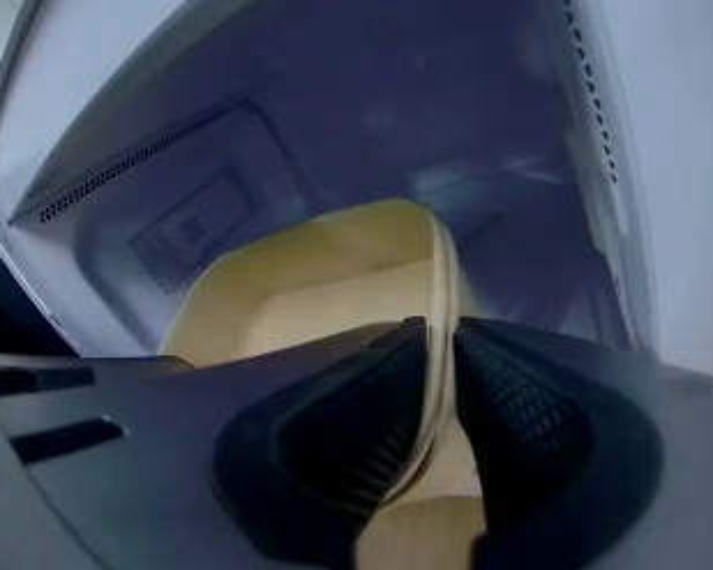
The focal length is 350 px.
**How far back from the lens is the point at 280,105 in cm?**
around 34.8 cm

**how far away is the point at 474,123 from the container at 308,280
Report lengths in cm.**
around 22.0 cm

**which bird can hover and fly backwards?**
hummingbird

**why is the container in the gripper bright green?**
It isn't green, it's a pale tan or beige.

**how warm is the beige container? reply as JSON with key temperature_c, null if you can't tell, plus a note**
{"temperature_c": null, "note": "can't tell temperature from a photo"}

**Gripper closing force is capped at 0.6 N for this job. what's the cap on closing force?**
0.6 N

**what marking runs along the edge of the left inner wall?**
a strip of small dark holes

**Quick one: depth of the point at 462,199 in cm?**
around 30.5 cm

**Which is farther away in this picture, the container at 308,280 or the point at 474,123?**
the point at 474,123

